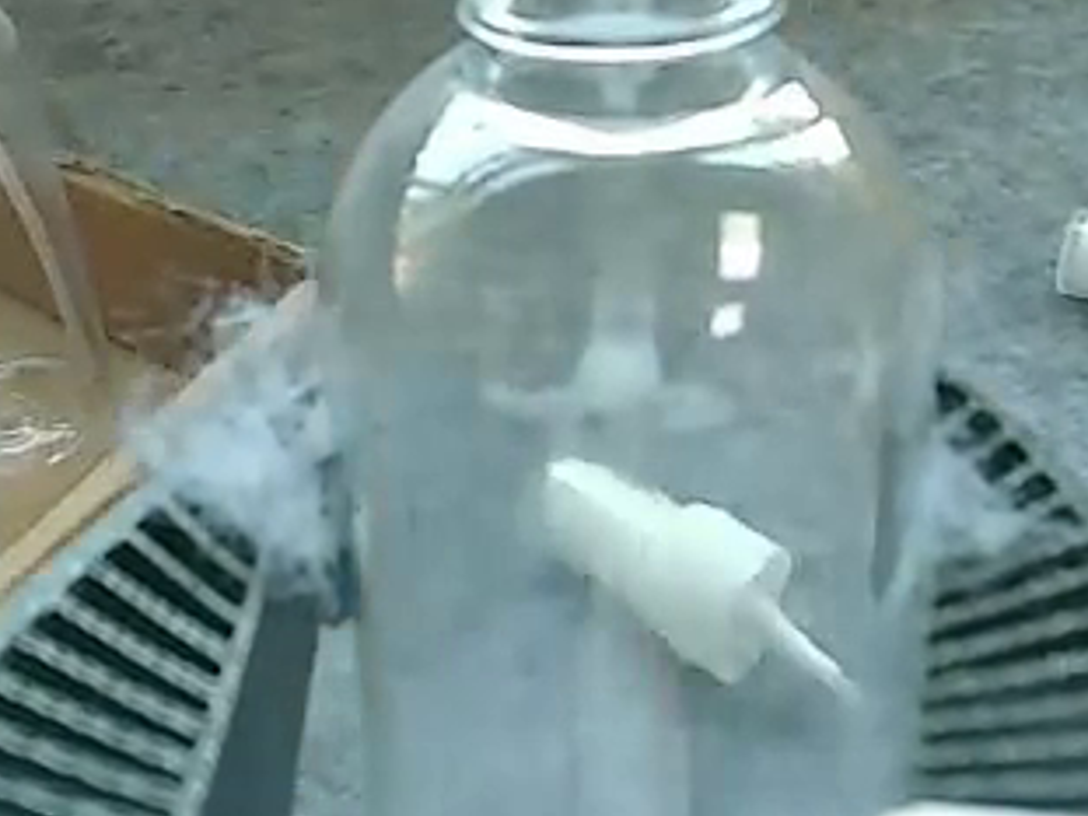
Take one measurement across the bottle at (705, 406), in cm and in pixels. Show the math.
True span ≈ 4.2 cm
Edge pixels: (341, 406), (928, 406)
Apparent span = 928 − 341 = 587 px
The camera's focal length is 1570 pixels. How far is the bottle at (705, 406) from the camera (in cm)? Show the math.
Distance from the camera = focal length × true span ÷ apparent span = 1570 × 4.2 ÷ 587 = 11.2 cm
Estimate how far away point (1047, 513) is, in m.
0.104
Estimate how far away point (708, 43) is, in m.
0.107
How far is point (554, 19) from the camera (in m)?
0.108
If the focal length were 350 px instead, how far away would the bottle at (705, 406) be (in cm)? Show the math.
Distance from the camera = focal length × true span ÷ apparent span = 350 × 4.2 ÷ 587 = 2.5 cm
